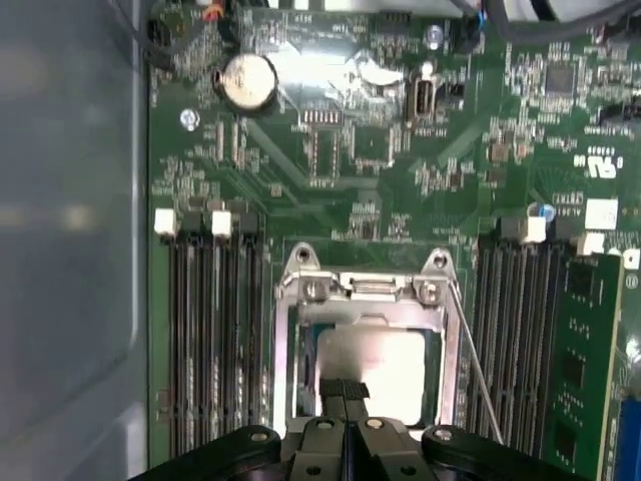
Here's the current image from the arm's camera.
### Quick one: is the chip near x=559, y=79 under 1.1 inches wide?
yes

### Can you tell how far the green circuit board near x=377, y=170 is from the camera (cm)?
16.1 centimetres

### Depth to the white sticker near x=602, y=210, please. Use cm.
16.4 centimetres

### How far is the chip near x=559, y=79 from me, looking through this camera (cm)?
15.9 centimetres

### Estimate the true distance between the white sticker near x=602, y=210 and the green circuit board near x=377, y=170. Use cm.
9.6 centimetres

